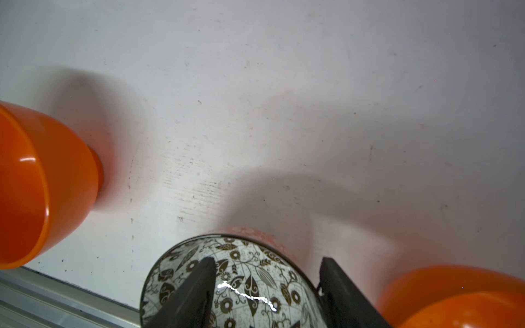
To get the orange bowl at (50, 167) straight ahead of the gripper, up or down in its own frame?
up
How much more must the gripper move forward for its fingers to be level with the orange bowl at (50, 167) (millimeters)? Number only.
40
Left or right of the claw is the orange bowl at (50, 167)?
left
